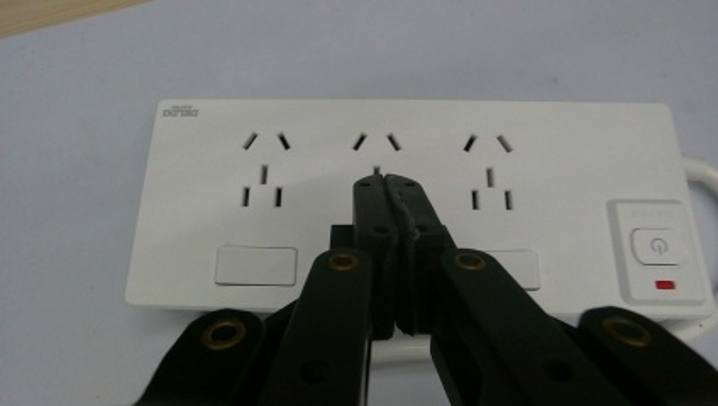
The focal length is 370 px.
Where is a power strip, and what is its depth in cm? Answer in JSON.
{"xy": [549, 153], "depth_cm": 14.4}
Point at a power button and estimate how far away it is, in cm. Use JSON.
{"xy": [654, 249], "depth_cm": 13.1}
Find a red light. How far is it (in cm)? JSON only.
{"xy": [666, 285], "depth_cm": 12.9}
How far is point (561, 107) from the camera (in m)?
0.150
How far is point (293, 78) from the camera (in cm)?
18.3
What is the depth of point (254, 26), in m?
0.191
